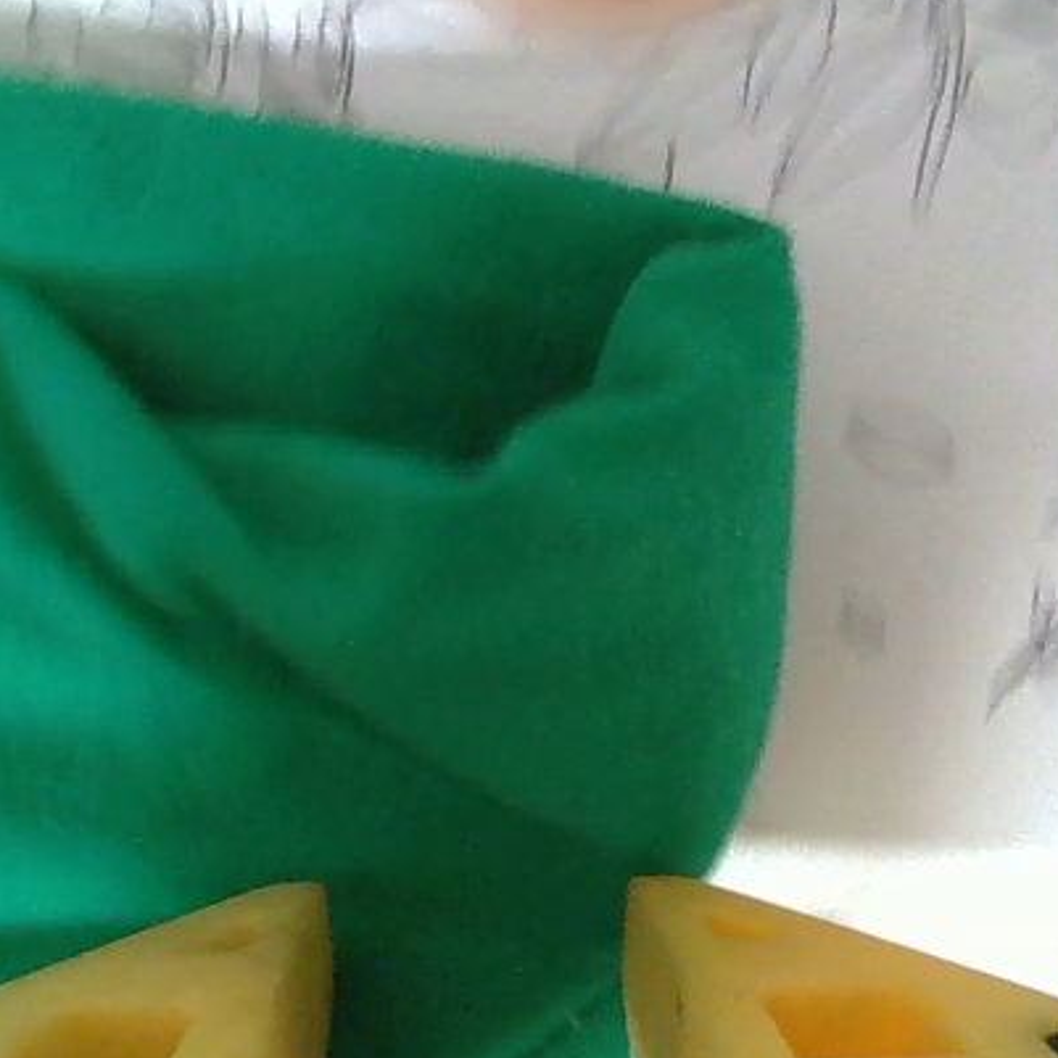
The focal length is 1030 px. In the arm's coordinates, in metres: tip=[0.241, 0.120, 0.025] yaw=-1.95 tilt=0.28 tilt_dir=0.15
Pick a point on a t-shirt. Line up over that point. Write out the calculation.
T-shirt: pixel (146, 565)
Spot straight below the gripper: (479, 927)
Error right in the image ≈ -0.029 m
Error up in the image ≈ 0.033 m
Image right, in the arm's axes = (cos(yaw), sin(yaw)) = (cos(-1.95), sin(-1.95)) = (-0.370, -0.929)
Image up, in the arm's axes = (-sin(yaw), cos(yaw)) = (0.929, -0.370)
Move = error right * image right + error up * image up = -0.029 * (-0.370, -0.929) + 0.033 * (0.929, -0.370) = (0.041, 0.015) m
Goal = tip + move = (0.241, 0.120) + (0.041, 0.015) = (0.282, 0.135) m
Length of the move = sqrt(0.041^2 + 0.015^2) = 0.044 m
Lined up before moving (within 0.02 m)? 0.044 >= 0.02, so no
